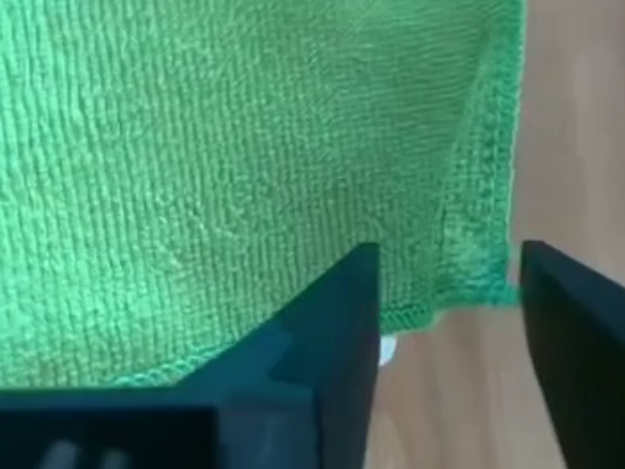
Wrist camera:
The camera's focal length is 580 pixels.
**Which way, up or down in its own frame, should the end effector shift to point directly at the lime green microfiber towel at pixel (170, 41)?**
up

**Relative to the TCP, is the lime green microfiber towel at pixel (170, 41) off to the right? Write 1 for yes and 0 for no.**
0

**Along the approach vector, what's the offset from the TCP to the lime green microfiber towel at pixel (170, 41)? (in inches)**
0.8

